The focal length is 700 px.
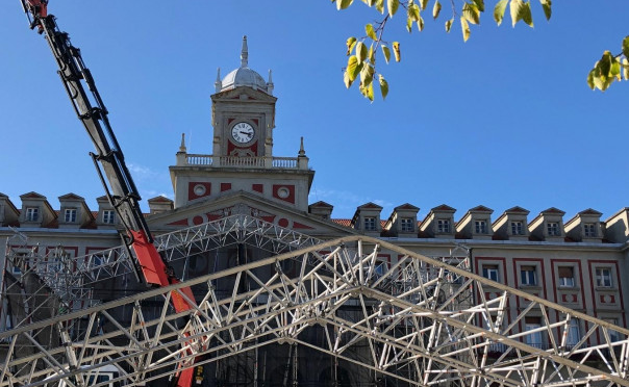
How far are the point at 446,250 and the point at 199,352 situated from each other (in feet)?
97.3

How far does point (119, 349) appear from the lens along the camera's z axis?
13446 millimetres

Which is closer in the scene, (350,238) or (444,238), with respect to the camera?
(350,238)

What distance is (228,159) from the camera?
43.5 meters

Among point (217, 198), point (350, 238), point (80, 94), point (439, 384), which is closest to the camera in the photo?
point (350, 238)

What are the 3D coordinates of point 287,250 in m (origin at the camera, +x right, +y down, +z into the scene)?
(-1.32, 2.80, 34.55)

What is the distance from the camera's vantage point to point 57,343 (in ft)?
98.9

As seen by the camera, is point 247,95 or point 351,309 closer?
point 351,309

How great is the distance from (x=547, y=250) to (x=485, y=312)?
106ft

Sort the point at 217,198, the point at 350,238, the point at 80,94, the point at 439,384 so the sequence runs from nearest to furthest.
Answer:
the point at 350,238 < the point at 80,94 < the point at 439,384 < the point at 217,198

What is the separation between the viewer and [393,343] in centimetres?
1676

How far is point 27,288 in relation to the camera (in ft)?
96.8

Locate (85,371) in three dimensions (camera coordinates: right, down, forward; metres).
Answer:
(-4.30, 3.36, 12.86)

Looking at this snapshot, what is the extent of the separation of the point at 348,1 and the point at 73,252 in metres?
38.0

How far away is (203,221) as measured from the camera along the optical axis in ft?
134

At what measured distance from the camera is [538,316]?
43.7 meters

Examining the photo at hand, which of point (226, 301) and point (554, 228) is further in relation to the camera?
point (554, 228)

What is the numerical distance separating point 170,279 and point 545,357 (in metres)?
12.7

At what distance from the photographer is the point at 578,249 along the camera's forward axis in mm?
44479

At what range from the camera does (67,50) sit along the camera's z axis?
2025 cm

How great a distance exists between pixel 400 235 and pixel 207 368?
1848cm

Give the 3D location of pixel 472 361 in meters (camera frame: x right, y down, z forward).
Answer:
(3.68, 3.94, 16.55)

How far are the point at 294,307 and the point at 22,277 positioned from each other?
17.2 meters
